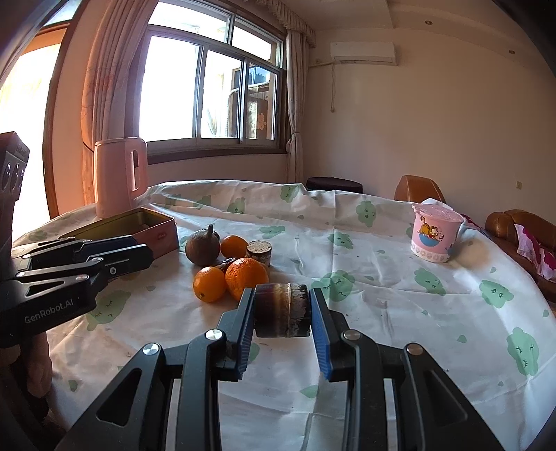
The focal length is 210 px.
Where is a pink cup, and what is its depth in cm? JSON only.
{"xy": [437, 224], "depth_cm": 27.7}
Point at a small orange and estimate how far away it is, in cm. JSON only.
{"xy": [246, 273], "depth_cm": 19.6}
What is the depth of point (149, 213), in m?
0.354
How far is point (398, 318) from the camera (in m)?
0.189
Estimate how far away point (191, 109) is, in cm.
133.0
